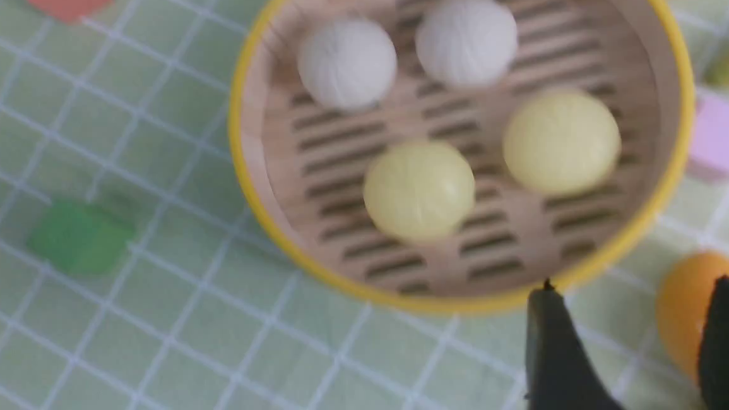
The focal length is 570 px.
From the lens, the yellow bun near (418, 180) is about 28.6 cm away.
The yellow bun near (418, 180) has a width of 5.8 cm.
